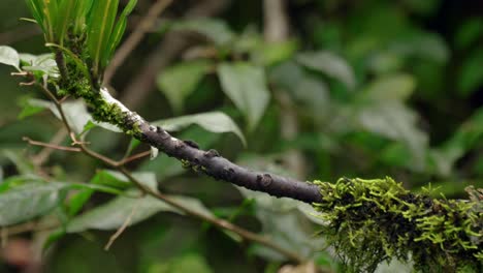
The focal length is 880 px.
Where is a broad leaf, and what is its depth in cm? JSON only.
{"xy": [129, 209], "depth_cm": 52.9}
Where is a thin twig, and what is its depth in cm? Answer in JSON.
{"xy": [176, 204], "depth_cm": 51.6}
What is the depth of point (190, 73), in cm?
71.3
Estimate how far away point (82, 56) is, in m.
0.388
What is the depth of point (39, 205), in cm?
49.9
